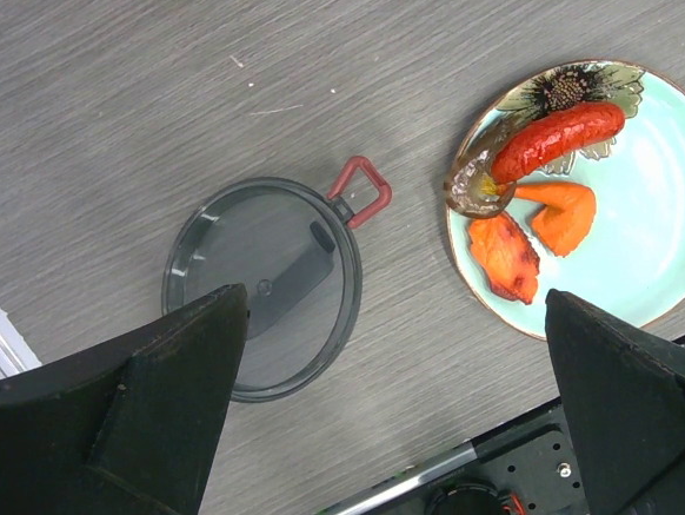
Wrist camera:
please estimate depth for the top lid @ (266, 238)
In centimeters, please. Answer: Roughly 36.6cm.
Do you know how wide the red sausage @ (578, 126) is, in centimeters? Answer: Something like 2.7cm.
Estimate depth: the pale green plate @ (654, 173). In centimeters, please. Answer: Its depth is about 36.2cm.
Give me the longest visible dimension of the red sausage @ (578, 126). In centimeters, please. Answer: I'd put the red sausage @ (578, 126) at 8.9cm.
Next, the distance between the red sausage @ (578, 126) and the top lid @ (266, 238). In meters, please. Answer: 0.226m
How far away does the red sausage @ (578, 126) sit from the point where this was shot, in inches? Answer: Somewhere near 12.8in.
